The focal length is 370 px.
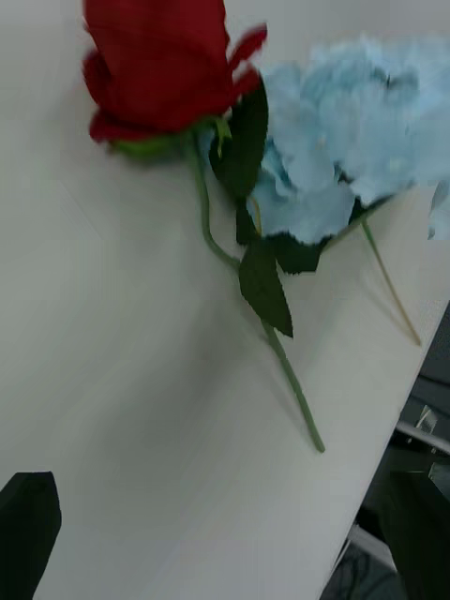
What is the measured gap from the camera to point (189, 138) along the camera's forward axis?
0.226 meters

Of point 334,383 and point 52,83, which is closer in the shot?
point 52,83

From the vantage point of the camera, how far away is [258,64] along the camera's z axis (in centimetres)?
25.5

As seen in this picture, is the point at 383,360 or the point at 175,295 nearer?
the point at 175,295

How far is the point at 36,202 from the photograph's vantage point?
0.183 metres

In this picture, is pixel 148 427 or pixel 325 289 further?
pixel 325 289

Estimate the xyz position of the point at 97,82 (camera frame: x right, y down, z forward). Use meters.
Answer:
(-0.064, -0.112, 0.186)

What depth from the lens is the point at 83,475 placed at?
197mm

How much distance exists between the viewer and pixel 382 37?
33.0 centimetres

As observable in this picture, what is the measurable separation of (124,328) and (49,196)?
0.079 metres

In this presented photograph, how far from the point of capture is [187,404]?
0.230m

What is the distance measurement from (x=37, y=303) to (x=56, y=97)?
0.106 m

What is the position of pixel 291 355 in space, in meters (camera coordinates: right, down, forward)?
(0.051, 0.042, 0.276)

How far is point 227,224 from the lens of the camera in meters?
0.244

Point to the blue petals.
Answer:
[356,141]

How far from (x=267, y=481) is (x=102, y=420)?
0.135 m

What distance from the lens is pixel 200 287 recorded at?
0.768 feet

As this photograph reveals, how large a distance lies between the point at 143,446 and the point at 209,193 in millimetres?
161
